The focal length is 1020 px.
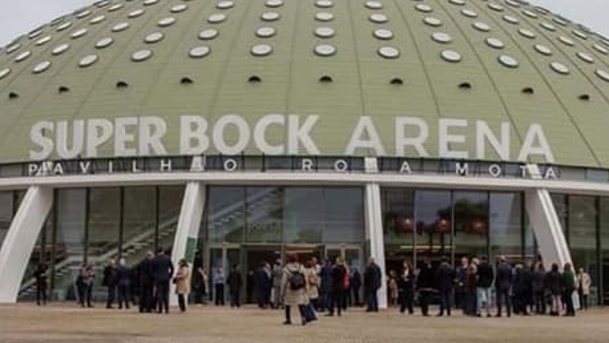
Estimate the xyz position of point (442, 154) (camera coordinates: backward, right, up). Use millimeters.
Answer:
(-38221, 5169, 629)

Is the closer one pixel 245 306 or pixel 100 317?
pixel 100 317

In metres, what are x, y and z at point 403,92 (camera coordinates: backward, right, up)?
(-40.42, 3.94, 3.15)

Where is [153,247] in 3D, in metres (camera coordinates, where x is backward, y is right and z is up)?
(-38.77, -5.72, -2.89)

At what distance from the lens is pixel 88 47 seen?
46.3m

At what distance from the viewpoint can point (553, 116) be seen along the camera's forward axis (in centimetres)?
4122

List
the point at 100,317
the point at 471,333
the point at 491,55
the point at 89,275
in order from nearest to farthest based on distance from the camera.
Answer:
the point at 471,333 < the point at 100,317 < the point at 89,275 < the point at 491,55

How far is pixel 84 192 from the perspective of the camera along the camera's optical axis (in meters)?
40.2

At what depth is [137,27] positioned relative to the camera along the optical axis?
1847 inches

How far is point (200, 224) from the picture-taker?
38.1m

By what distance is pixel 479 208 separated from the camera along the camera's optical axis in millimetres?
39194

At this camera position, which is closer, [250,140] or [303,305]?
[303,305]

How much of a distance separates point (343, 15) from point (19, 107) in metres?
14.7

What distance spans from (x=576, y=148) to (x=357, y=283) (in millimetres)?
11344

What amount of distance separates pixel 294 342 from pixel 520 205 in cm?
2401

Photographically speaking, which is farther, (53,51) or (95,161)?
(53,51)

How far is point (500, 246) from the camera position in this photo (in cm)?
3915

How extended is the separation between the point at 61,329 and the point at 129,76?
23173mm

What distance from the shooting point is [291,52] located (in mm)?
42408

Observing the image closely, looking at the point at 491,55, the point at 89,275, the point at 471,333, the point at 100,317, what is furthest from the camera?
the point at 491,55

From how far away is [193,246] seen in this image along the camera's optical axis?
120 feet

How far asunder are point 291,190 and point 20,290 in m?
11.0

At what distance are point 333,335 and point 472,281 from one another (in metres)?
11.5
